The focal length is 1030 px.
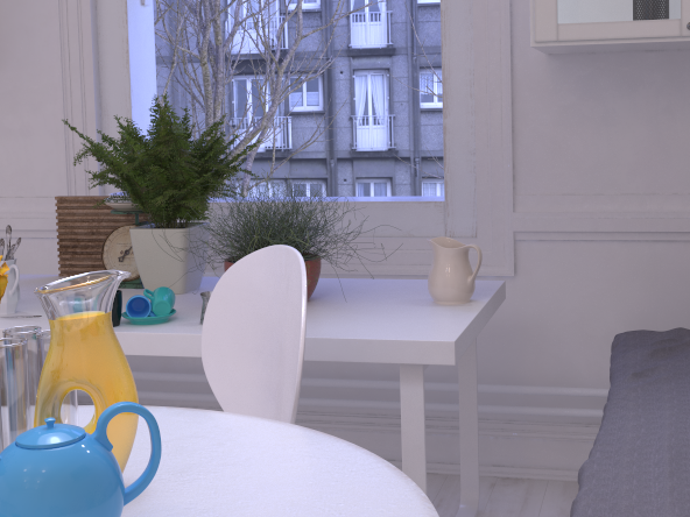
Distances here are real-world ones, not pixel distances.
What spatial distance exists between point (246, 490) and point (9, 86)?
251 centimetres

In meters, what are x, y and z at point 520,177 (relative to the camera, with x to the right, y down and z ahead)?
(0.51, -0.24, 2.99)

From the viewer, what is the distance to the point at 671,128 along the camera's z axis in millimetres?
2848

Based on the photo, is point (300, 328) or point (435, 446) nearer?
point (300, 328)

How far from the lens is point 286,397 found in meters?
1.87

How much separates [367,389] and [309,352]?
1.09 m

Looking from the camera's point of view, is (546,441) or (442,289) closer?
(442,289)

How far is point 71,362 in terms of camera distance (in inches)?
48.8

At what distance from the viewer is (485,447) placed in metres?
3.13

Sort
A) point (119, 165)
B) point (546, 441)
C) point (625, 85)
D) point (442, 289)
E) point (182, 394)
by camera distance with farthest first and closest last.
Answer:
1. point (182, 394)
2. point (546, 441)
3. point (625, 85)
4. point (119, 165)
5. point (442, 289)

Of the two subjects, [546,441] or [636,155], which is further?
[546,441]

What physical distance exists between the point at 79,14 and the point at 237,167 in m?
0.93

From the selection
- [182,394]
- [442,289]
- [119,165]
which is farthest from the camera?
[182,394]

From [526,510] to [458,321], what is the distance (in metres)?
0.81

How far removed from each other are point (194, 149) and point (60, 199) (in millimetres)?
536

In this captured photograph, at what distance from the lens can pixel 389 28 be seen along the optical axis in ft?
21.0

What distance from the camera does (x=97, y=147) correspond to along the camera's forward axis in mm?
2629

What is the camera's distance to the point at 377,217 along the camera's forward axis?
3174mm

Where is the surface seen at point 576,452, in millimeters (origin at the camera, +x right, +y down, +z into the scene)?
(681, 570, 3047)

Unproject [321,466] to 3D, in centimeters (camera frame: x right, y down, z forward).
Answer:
(-3, 26, 135)

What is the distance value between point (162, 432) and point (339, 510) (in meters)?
0.41

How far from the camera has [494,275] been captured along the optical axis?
3038 millimetres

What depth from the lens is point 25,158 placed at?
3.45 meters
